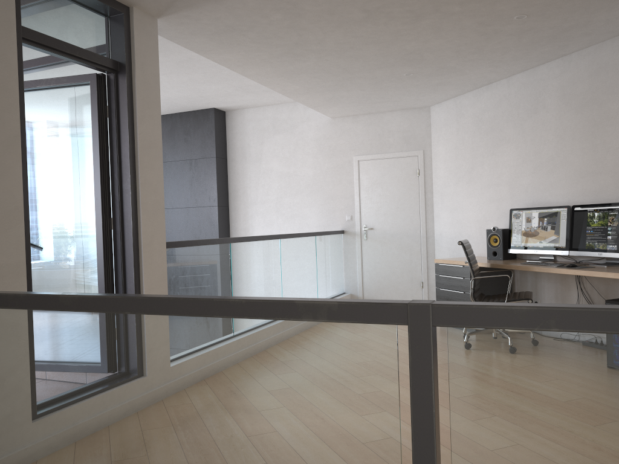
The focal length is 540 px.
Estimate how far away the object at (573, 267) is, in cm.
456.5
